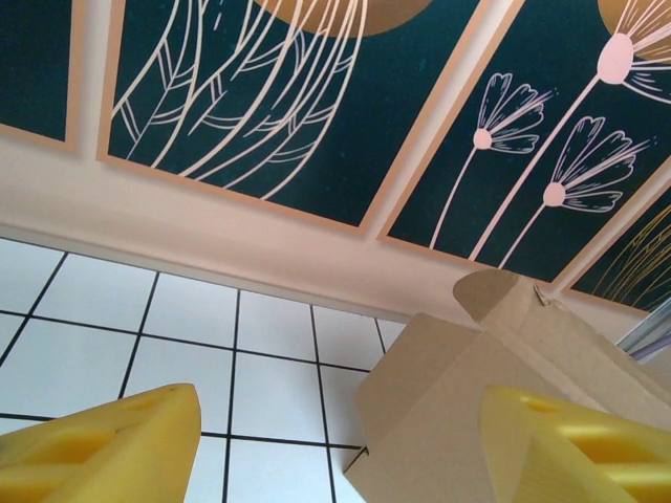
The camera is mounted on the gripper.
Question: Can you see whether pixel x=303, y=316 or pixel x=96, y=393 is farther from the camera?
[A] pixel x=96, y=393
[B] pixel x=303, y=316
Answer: B

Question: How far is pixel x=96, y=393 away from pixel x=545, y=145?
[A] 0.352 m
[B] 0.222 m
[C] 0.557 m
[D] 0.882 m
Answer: C

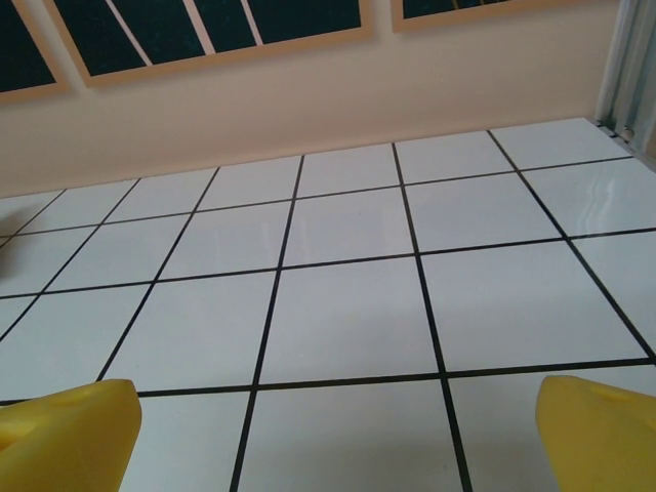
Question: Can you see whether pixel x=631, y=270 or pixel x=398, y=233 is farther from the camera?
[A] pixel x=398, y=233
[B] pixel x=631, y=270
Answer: A

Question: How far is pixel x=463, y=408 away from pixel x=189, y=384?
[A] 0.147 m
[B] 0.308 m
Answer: A

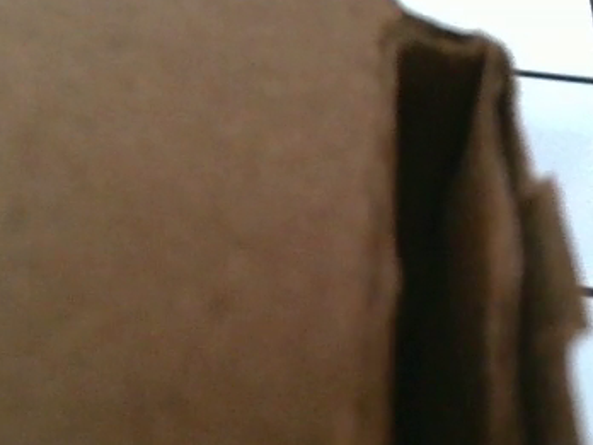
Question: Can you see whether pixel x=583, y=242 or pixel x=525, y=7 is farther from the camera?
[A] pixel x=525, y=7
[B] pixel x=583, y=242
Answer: A

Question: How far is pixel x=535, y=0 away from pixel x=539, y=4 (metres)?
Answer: 0.003 m

